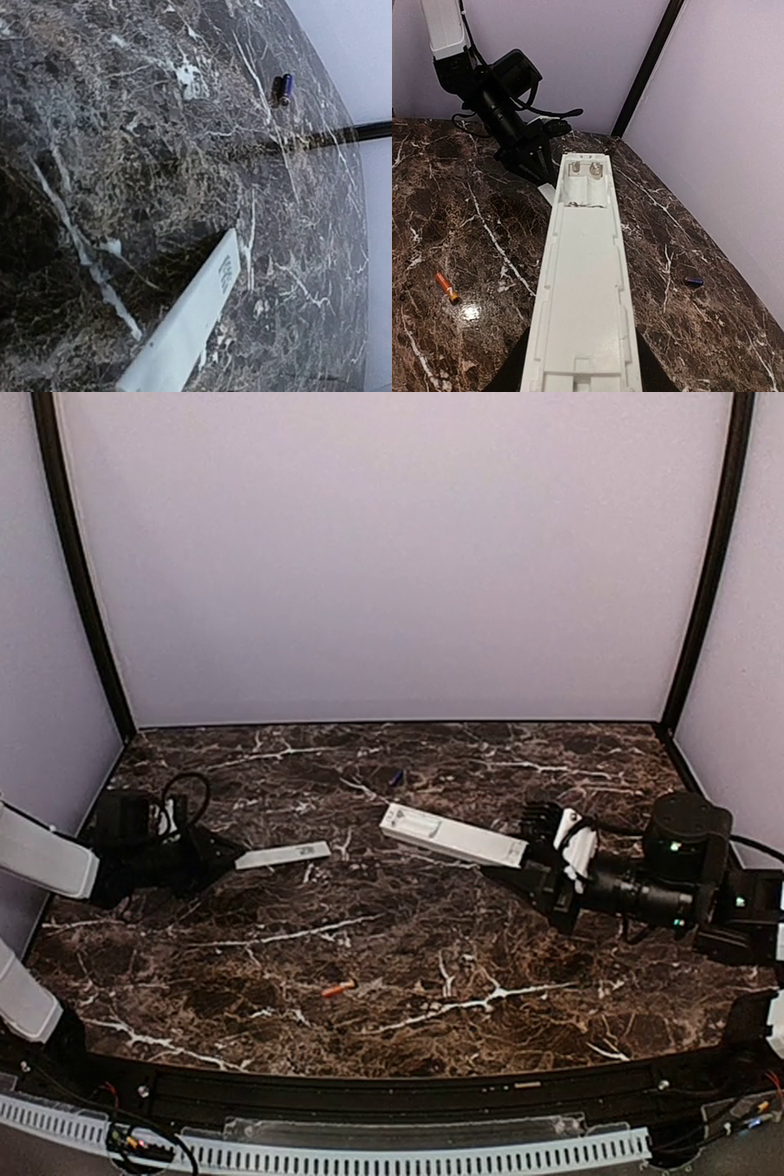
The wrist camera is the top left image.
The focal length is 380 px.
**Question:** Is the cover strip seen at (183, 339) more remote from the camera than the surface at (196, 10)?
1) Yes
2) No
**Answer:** 2)

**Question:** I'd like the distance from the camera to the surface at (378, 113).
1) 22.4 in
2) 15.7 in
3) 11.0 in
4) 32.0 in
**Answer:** 4)

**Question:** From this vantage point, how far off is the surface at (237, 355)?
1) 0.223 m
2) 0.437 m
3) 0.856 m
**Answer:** 1)

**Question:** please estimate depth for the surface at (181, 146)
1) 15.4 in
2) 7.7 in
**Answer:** 2)

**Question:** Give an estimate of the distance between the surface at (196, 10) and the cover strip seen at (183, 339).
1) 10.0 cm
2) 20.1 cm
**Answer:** 2)

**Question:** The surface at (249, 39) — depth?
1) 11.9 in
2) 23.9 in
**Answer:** 1)

